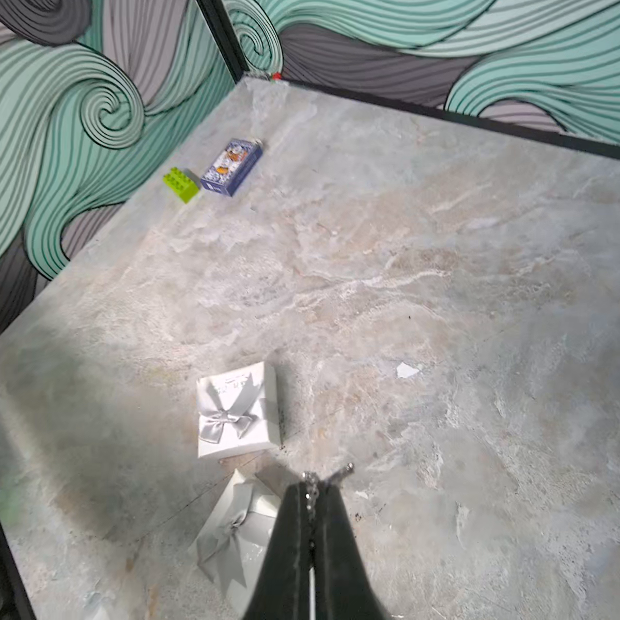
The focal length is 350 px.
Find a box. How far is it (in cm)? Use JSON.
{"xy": [235, 397], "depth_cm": 33.7}
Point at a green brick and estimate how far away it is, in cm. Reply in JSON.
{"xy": [183, 186], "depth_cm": 55.2}
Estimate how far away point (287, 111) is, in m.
0.595
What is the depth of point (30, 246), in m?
0.589
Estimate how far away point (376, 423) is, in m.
0.329
